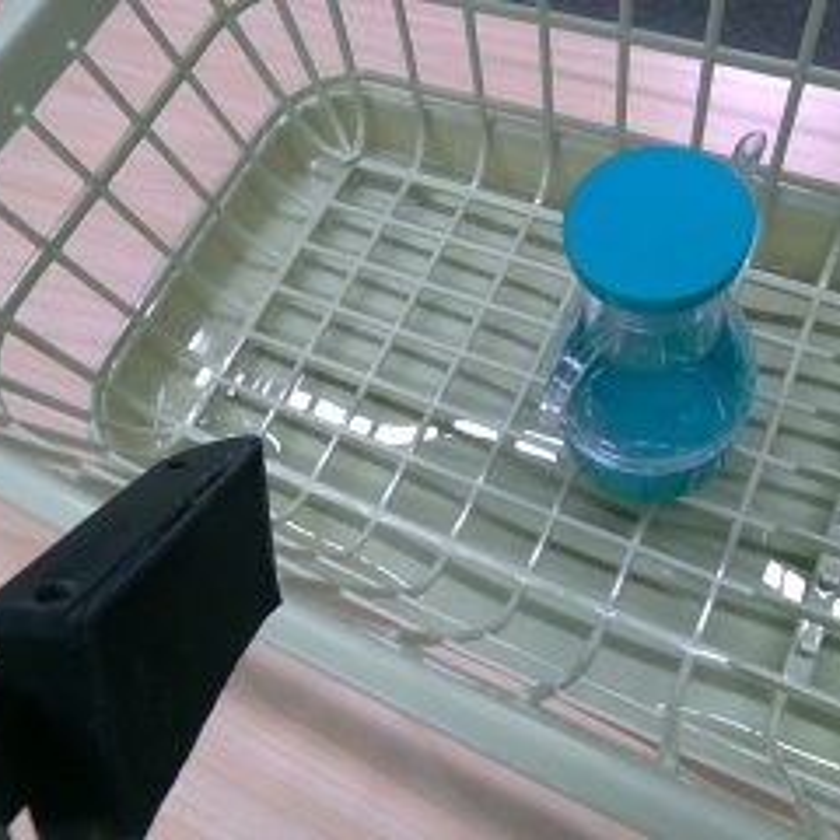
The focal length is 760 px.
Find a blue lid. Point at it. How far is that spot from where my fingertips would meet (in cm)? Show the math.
Where the fingertips would meet: at (580, 464), depth: about 11.2 cm
Blue lid: at (659, 215), depth: about 17.1 cm
Ahead = object depth - fingertip depth = 17.1 - 11.2 = 5.9 cm
Right of the fingertips: about 2.2 cm
Down from the fingertips: about -5.2 cm
Total distance = sqrt(ahead^2 + right^2 + down^2) = sqrt(5.9^2 + 2.2^2 + (-5.2)^2) = 8.2 cm
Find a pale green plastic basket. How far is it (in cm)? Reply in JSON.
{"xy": [194, 236], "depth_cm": 30.3}
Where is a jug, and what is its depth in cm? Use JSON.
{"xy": [649, 393], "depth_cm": 20.7}
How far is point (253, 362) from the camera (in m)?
0.315
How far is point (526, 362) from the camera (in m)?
0.300
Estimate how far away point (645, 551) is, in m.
0.261
